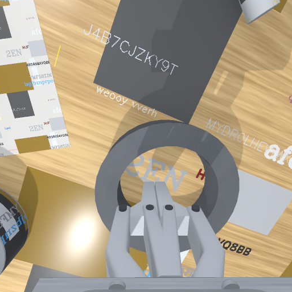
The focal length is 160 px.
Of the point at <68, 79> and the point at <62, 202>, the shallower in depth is the point at <68, 79>.
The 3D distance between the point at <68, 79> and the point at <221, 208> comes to 15.2 cm.
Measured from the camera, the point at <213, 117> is 13.2 cm away.
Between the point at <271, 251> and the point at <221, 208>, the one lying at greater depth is the point at <271, 251>.
